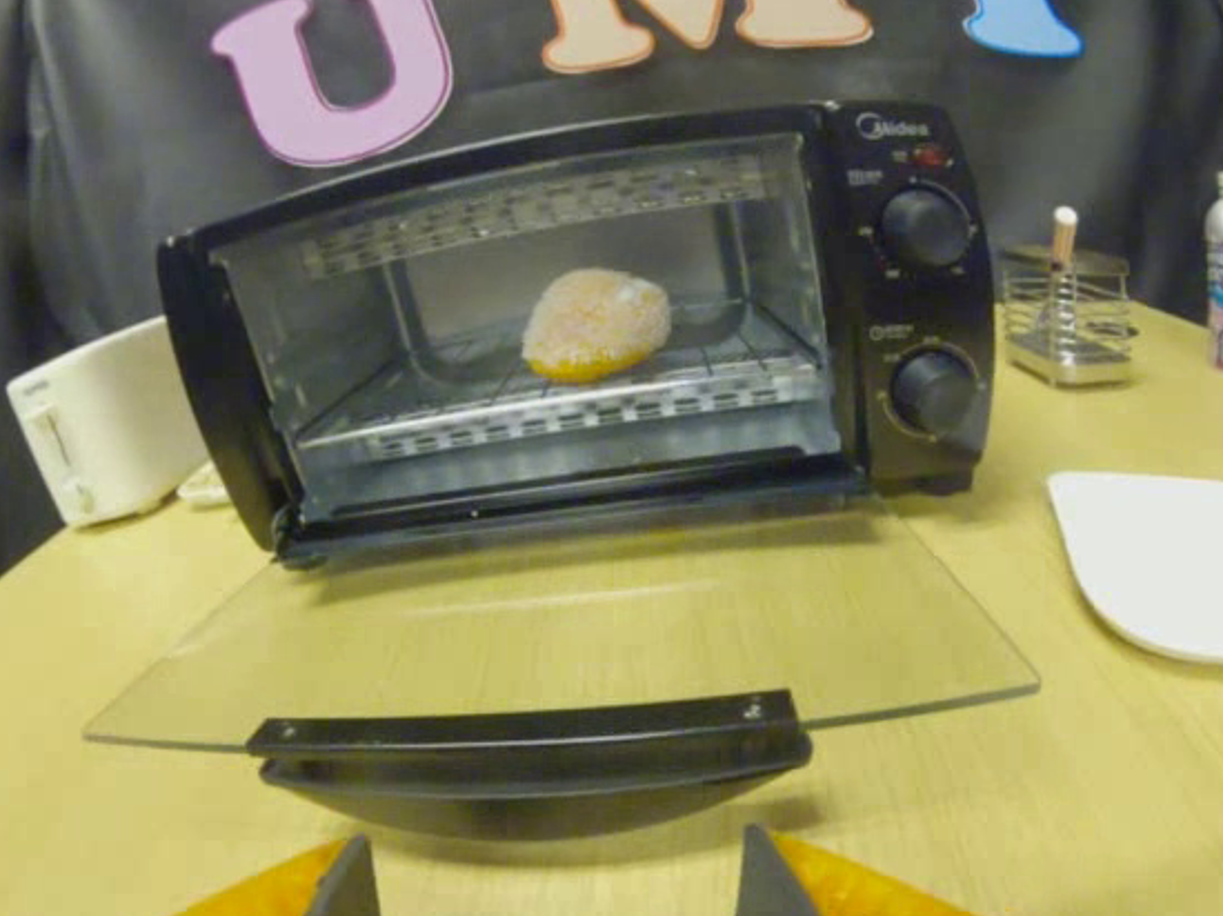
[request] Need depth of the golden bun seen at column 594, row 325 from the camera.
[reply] Around 0.323 m.
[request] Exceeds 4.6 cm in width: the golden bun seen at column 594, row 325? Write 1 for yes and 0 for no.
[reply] 1
